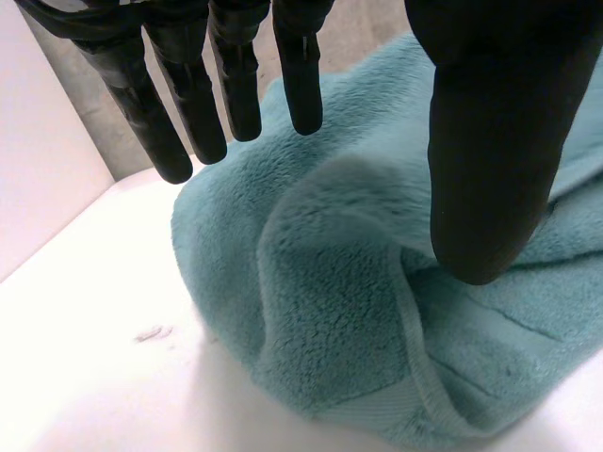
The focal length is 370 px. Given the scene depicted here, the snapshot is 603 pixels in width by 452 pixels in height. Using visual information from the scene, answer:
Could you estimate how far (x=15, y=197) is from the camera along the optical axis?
0.490m

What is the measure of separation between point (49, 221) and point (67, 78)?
1.021ft

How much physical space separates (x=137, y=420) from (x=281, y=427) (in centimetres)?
7.6

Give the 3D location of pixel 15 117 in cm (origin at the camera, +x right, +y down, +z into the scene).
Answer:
(-41.9, -16.4, 53.6)

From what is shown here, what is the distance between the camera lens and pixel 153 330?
0.239m

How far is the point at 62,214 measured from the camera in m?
0.567

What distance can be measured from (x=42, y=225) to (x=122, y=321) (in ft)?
1.184

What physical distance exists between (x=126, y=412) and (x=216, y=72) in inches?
25.18

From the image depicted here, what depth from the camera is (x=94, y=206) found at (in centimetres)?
61.6

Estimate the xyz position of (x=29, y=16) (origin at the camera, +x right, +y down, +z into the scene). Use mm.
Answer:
(-471, -368, 635)

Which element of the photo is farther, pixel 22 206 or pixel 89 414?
pixel 22 206

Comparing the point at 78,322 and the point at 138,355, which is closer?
the point at 138,355

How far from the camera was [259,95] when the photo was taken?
0.710 metres

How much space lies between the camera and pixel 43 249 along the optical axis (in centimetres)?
49.8

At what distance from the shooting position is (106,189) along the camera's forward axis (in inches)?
27.88

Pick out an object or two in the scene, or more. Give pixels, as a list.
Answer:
- towel (358, 312)

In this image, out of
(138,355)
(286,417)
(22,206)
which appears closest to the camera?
(286,417)

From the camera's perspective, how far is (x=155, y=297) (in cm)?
28.1
